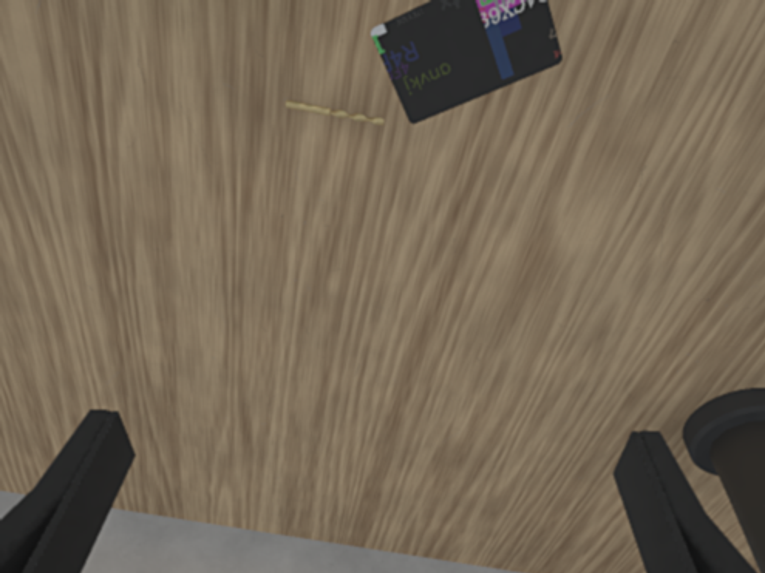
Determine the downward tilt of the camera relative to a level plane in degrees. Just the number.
53
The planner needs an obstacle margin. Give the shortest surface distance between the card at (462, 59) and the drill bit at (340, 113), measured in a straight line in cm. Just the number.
1.2
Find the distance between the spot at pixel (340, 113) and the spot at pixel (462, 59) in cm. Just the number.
7.1
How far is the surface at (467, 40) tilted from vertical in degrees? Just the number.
90
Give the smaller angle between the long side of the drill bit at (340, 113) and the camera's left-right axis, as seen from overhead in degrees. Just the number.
9
